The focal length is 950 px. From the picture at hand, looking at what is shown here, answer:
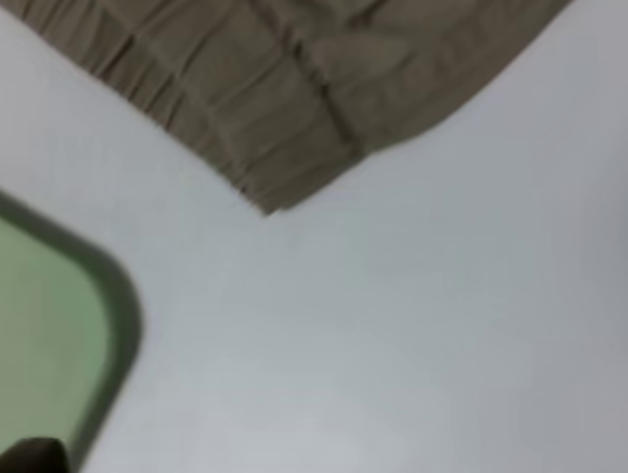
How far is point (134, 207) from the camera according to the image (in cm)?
36.7

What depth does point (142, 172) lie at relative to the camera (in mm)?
367

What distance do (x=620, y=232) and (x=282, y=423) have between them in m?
0.134

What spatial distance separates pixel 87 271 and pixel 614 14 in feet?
0.688

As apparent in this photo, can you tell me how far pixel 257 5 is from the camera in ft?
1.156

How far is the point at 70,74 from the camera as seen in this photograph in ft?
1.246

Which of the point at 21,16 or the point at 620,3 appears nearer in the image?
the point at 620,3

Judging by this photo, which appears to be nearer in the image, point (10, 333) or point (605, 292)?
point (605, 292)

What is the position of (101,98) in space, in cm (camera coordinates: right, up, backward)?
(-8.2, 5.3, -37.5)

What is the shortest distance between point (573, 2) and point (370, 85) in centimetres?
7.3

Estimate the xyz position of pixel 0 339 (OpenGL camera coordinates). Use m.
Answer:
(-0.121, -0.040, -0.373)

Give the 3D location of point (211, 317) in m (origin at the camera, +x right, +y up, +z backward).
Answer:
(-0.038, -0.030, -0.354)

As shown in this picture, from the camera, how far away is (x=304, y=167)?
1.091 ft

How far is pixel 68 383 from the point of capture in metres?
0.362

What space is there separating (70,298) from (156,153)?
64 millimetres

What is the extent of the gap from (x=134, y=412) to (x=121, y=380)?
0.013 metres

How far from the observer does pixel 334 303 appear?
13.40 inches

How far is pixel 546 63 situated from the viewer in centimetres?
32.6

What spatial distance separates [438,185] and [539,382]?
0.247ft

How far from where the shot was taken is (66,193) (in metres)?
0.376
